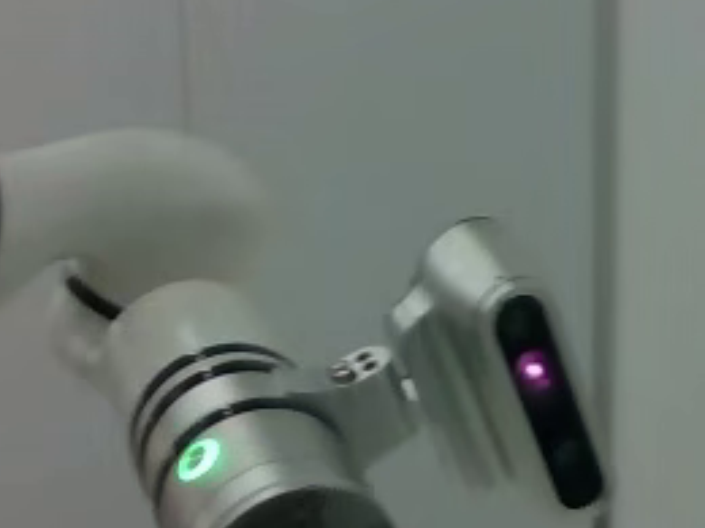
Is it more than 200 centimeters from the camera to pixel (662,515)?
No.

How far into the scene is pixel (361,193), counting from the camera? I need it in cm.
Approximately 139 centimeters.

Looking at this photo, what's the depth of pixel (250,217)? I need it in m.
About 0.58 meters from the camera.

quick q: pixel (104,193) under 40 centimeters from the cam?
No.

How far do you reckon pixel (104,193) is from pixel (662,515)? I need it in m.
Approximately 0.84 meters.

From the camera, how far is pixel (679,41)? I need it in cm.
It's roughly 118 centimeters from the lens.

